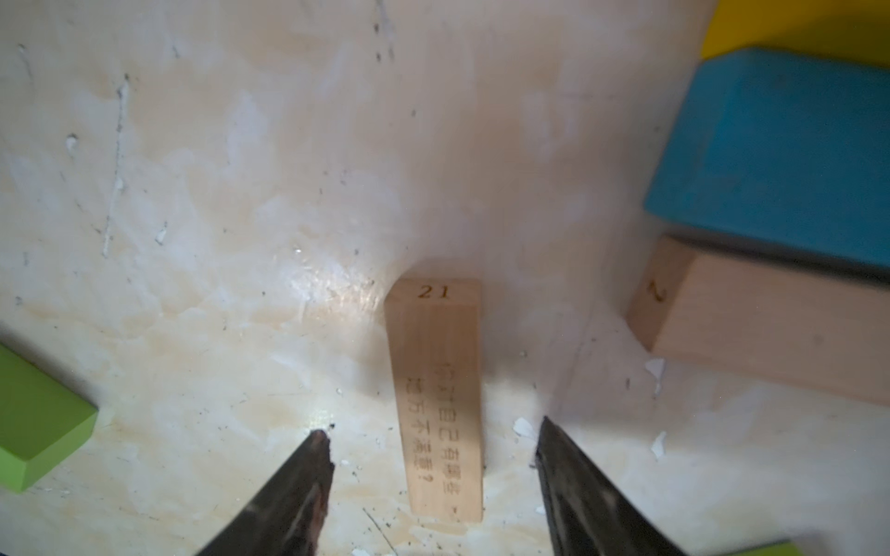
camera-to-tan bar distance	89 millimetres
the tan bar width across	25 millimetres
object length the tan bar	78 millimetres
